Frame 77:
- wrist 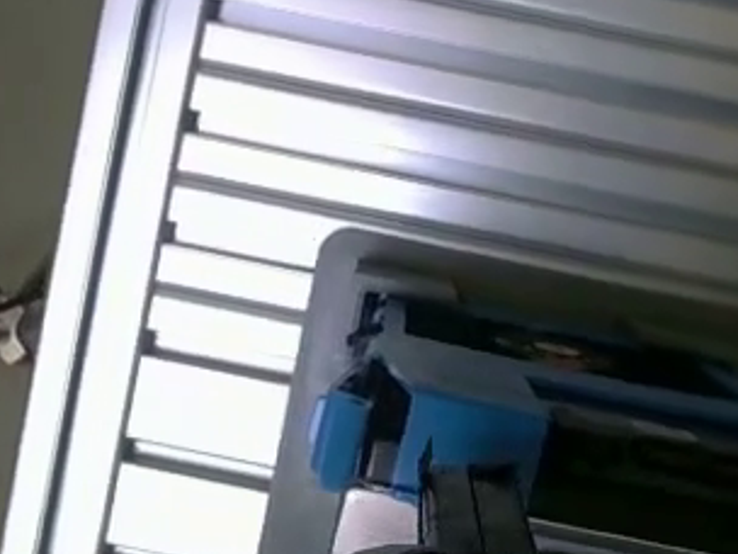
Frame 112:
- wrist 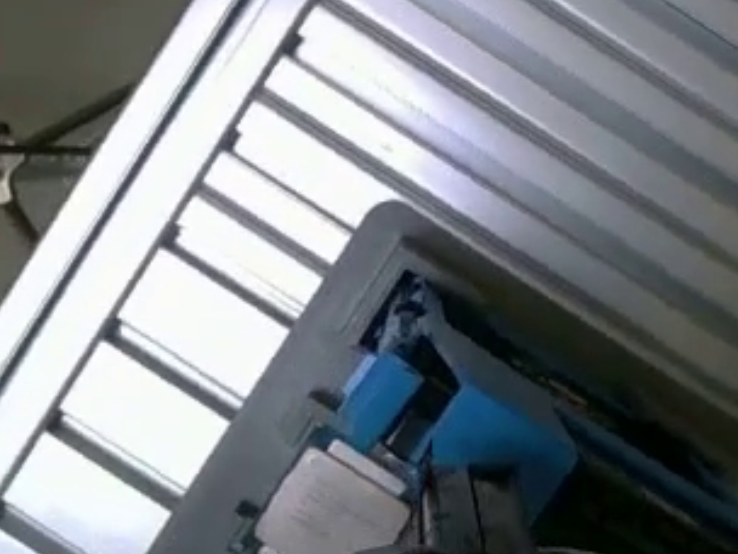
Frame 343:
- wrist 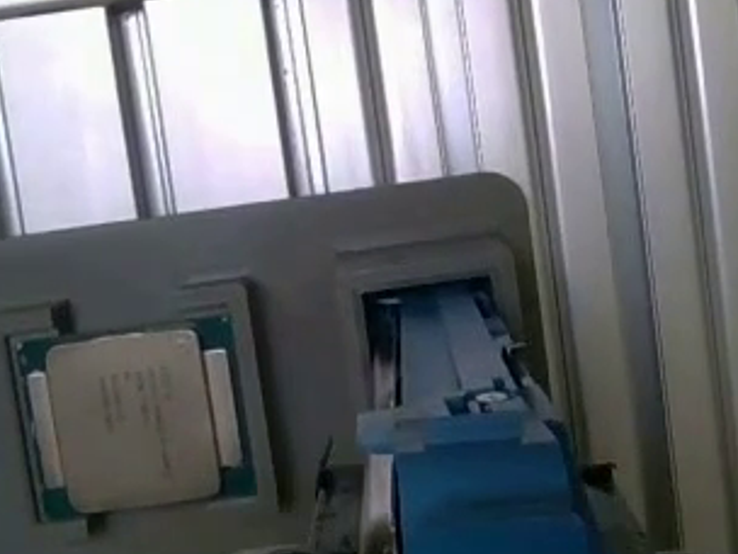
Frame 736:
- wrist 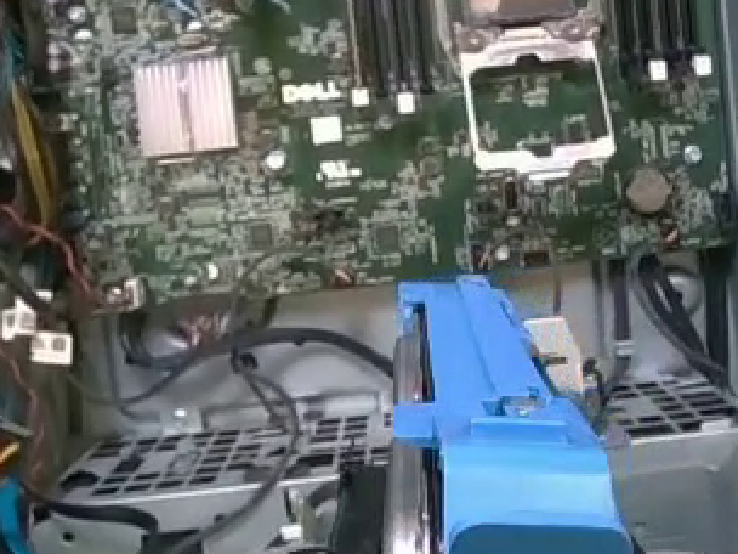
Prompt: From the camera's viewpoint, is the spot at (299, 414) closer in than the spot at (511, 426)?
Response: no

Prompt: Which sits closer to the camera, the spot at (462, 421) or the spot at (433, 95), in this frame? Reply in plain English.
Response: That would be the spot at (462, 421).

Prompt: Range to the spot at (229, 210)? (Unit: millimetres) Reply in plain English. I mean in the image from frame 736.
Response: The camera is 461 mm from the spot at (229, 210).

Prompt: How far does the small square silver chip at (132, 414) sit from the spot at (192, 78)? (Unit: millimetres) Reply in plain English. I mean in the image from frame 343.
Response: roughly 85 mm

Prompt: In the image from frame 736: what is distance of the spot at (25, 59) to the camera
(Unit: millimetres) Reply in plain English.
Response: I'd say 441 mm.

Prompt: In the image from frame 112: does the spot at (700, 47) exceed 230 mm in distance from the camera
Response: yes

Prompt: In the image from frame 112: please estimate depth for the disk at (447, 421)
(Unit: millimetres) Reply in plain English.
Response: Around 186 mm.

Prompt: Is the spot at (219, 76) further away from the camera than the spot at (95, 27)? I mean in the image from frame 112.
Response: no

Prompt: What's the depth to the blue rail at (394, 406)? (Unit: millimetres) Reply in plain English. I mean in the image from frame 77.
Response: 189 mm from the camera.

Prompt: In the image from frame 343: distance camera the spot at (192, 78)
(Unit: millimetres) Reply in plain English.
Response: Somewhere near 246 mm.

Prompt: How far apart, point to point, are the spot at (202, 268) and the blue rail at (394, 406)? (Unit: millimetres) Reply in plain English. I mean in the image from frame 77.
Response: Looks like 169 mm.

